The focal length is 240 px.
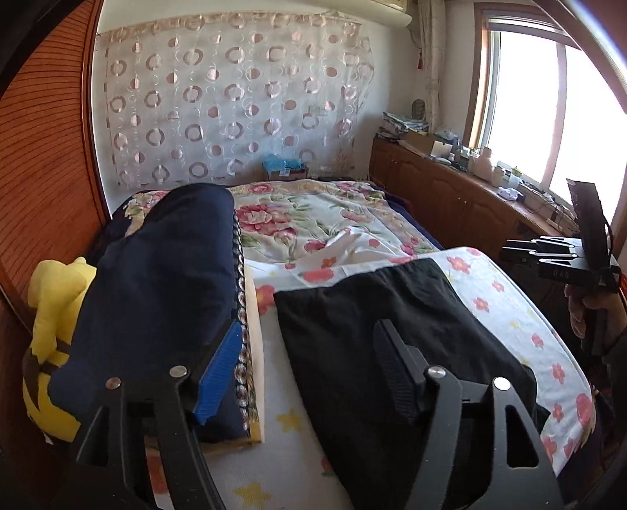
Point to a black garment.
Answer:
(392,314)

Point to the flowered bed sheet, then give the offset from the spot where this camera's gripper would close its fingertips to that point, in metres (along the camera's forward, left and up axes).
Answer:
(506,298), offset (0.169, -0.332, -0.023)

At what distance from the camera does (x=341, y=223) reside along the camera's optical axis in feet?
3.228

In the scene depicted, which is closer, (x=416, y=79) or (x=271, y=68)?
(x=271, y=68)

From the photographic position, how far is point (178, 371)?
0.071 meters

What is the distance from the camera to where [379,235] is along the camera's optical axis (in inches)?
36.61

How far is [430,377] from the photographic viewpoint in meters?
0.068

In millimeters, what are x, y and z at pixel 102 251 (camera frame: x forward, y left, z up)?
(595, 684, 42)

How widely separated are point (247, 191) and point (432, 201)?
121.5 centimetres

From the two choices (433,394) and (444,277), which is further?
(444,277)

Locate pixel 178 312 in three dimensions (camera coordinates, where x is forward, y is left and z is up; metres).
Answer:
(0.145, 0.087, -0.033)

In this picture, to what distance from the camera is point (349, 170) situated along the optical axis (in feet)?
6.680

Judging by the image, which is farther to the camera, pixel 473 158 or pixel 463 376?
pixel 473 158

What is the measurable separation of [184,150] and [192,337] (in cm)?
185.5

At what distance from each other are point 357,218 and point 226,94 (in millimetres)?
1344

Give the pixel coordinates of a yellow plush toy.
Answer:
[50,314]

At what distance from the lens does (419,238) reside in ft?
3.126

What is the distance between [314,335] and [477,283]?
0.296 metres

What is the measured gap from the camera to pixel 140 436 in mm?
51

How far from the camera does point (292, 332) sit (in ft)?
0.751
